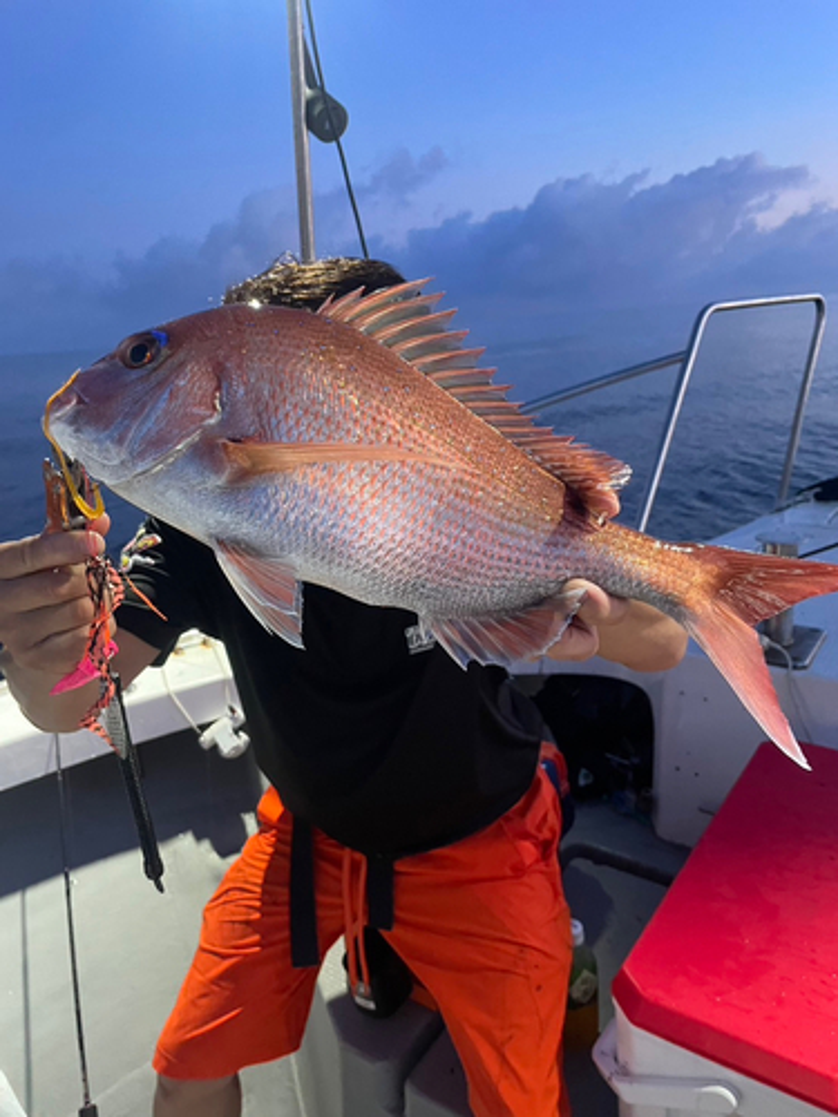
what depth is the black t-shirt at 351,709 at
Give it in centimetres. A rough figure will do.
Somewhere near 91 centimetres.

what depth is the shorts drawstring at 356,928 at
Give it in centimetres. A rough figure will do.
Somewhere near 91 centimetres.

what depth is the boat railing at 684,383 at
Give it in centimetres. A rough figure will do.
Somewhere near 133 centimetres.

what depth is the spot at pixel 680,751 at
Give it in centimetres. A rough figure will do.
Somewhere near 119 centimetres.

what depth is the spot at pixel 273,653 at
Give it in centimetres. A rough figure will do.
Somewhere near 94 centimetres.

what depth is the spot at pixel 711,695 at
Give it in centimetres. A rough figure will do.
Somewhere near 114 centimetres.

